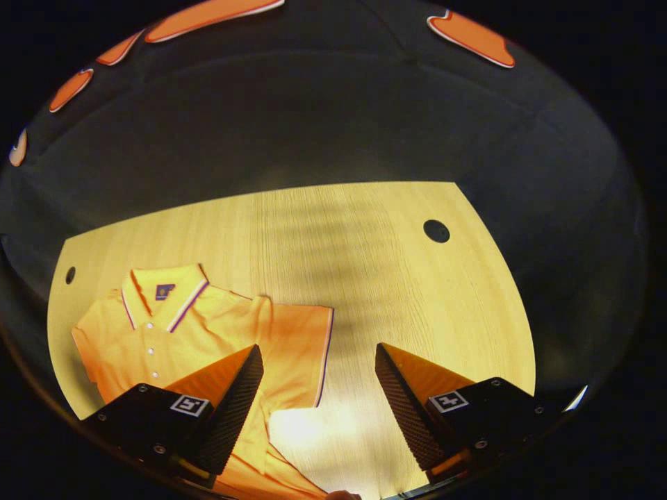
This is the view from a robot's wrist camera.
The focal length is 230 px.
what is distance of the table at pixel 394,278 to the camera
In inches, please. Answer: Approximately 12.7 inches
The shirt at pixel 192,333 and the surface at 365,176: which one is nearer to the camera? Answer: The shirt at pixel 192,333
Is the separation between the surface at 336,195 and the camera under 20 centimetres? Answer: No
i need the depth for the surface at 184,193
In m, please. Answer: Approximately 0.343 metres
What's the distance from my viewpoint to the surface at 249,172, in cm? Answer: Approximately 34.2 centimetres
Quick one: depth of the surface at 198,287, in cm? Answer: Approximately 28.1 centimetres
